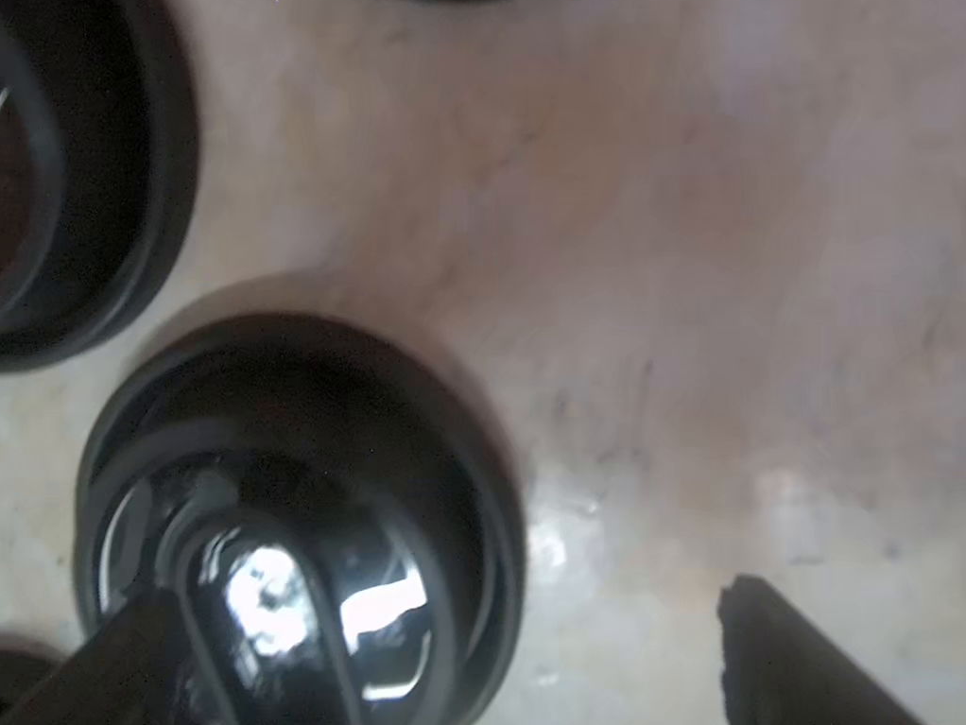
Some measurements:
You're looking through the wrist camera. How would you move to aim straight at the black lid at (x=296, y=487) in mm? 26 mm to the left, 10 mm up
Tell me the along-axis distance from the gripper's tips to the black lid at (x=296, y=487). [mm] ~19 mm
